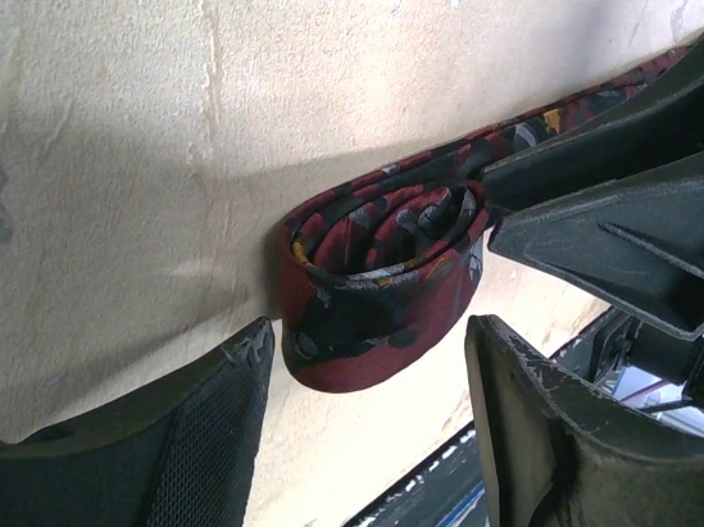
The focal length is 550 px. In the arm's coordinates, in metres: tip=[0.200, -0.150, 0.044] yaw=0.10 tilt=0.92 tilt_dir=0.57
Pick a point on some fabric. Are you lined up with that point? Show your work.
Fabric: at (380, 241)
Going straight down, the gripper lands at: (380, 328)
Gap right in the image ≈ 0.018 m
Gap up in the image ≈ 0.013 m
Image right, in the arm's axes = (cos(yaw), sin(yaw)) = (cos(0.10), sin(0.10)) = (0.995, 0.100)
Image up, in the arm's axes = (-sin(yaw), cos(yaw)) = (-0.100, 0.995)
Move = gap right · image right + gap up · image up = 0.018 · (0.995, 0.100) + 0.013 · (-0.100, 0.995) = (0.017, 0.015) m
Goal = tip + move = (0.200, -0.150) + (0.017, 0.015) = (0.217, -0.135) m
Distance to move = √(0.017² + 0.015²) = 0.023 m
Lined up (within 0.02 m)? 0.023 ≥ 0.02, so no
